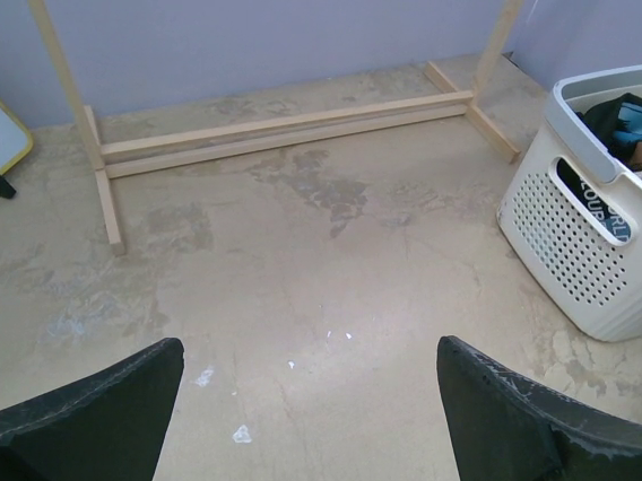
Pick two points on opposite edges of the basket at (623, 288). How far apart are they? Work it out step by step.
Real span ≈ 30.1 cm
Edges: (593, 75), (593, 335)
Span in pixels = 335 - 75 = 260 px
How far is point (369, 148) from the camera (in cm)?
67.9
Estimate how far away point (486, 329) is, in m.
0.514
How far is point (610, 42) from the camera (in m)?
0.776
